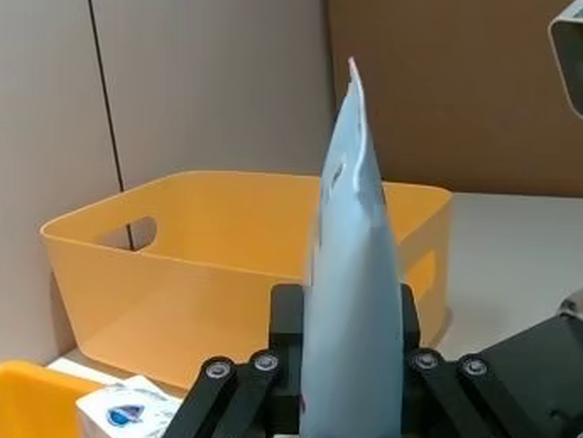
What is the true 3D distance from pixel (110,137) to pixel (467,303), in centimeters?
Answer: 36.0 cm.
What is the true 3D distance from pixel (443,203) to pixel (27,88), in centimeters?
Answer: 34.0 cm.
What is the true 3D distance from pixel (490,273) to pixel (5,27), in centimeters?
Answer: 48.5 cm.
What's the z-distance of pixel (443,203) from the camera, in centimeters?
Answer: 49.4 cm.
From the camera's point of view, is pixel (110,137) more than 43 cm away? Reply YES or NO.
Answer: YES.
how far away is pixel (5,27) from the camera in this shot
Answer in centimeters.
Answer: 50.9 cm.
